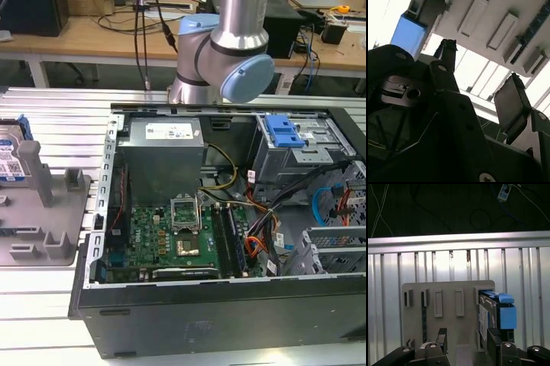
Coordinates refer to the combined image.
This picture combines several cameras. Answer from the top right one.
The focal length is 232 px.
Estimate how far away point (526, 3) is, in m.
0.302
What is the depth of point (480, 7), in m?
0.298
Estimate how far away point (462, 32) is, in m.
0.315
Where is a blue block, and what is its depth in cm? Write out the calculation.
Position in the image: (408, 32)
Edge pixels: (395, 30), (421, 41)
Size in pixels = sqrt((421 - 395)^2 + (41 - 30)^2) = 28 px
Real size ≈ 2.0 cm
Depth = focal length * real size / size in pixels = 232 * 2.0 / 28 = 16.6 cm
